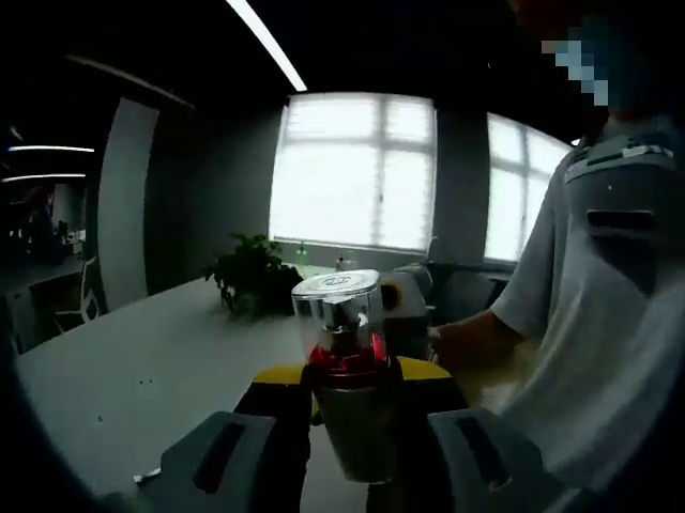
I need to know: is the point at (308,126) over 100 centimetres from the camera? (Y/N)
Y
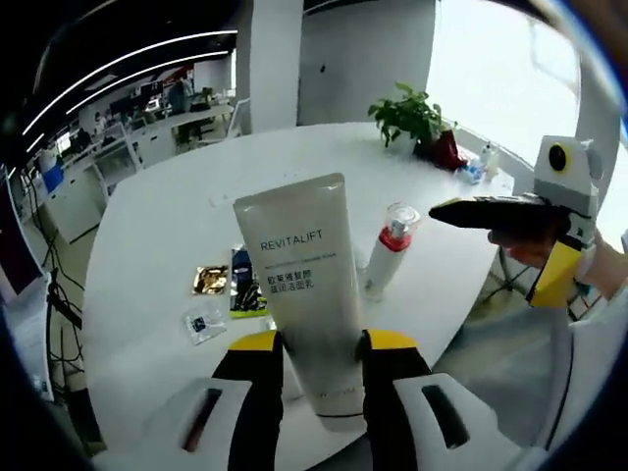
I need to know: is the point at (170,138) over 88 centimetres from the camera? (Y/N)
Y
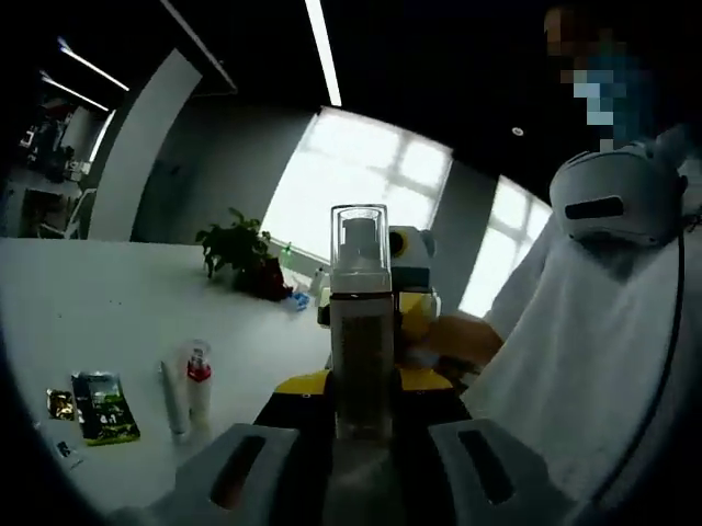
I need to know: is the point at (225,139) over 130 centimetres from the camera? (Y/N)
Y
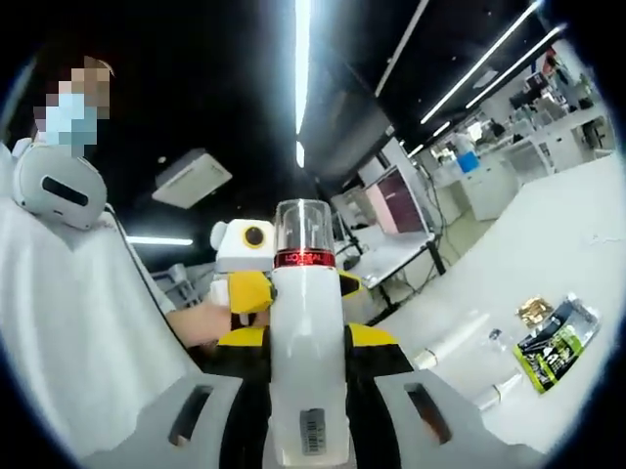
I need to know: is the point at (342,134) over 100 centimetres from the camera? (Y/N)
N
